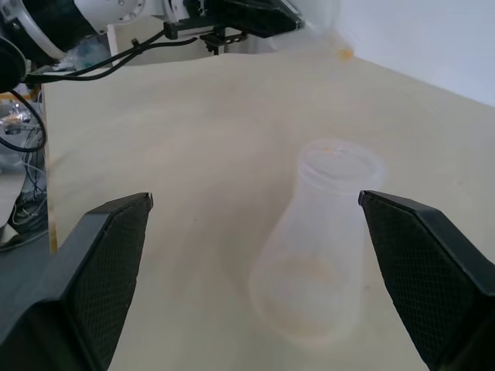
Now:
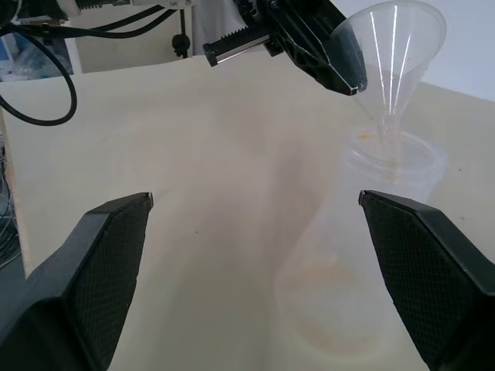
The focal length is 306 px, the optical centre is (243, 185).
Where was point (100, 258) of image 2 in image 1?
on the gripper
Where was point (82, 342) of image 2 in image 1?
on the gripper
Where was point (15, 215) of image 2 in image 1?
[48, 195]
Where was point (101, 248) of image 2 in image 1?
on the gripper
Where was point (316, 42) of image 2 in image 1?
moved
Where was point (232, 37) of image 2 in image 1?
moved
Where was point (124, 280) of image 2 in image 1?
on the gripper
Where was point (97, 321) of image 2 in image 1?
on the gripper
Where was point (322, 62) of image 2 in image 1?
moved
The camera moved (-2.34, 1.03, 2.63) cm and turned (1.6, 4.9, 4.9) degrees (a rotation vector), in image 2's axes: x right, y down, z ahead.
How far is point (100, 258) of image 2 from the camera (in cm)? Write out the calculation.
Match in image 1: it moves with the camera, so can't triangulate
Estimated depth ≈ 6.3 cm
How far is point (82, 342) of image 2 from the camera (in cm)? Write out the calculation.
Match in image 1: it moves with the camera, so can't triangulate
Estimated depth ≈ 5.9 cm
